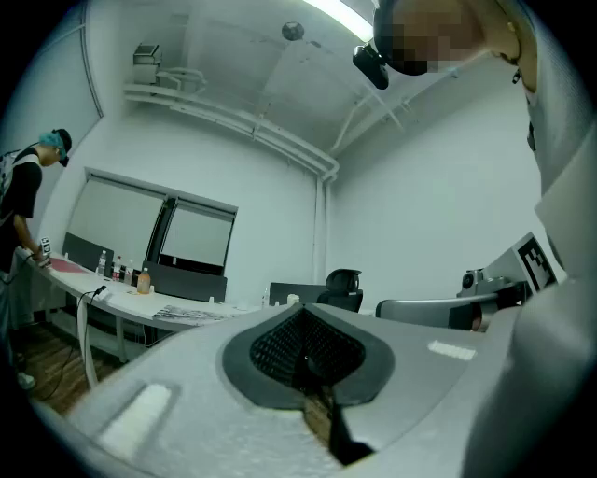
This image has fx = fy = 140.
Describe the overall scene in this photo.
A fisheye view shows a white-walled room with pipes running along the ceiling and desks around the space. One person stands at a table on the left, and another leans in close at the upper right with their face pixelated. A dark, ridged, pointed object sits in the foreground on a pale surface.
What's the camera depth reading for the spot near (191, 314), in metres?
roughly 0.69 m
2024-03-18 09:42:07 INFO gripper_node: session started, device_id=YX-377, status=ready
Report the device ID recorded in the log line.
YX-377
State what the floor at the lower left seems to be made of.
Wood, or a wood-look material
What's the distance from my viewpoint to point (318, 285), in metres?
roughly 1.68 m
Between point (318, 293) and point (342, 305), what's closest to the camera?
point (342, 305)
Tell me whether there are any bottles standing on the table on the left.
Yes, there are.
